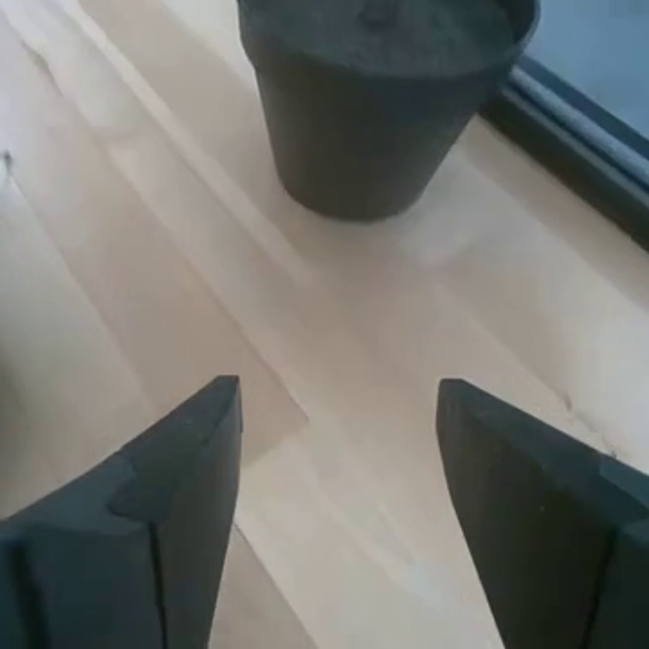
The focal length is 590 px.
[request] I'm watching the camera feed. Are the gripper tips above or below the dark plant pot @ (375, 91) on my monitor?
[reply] The gripper tips appear below the dark plant pot @ (375, 91) in the image.
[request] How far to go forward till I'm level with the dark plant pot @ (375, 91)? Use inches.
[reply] Looking down the gripper's axis, the fingertips are behind the dark plant pot @ (375, 91) by 5.2 inches.
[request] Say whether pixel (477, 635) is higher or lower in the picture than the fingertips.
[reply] Pixel (477, 635) is lower in the picture.
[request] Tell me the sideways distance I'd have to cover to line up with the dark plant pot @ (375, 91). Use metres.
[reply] Measured left/right from the fingertips, the dark plant pot @ (375, 91) sits 0.022 metres to the right.
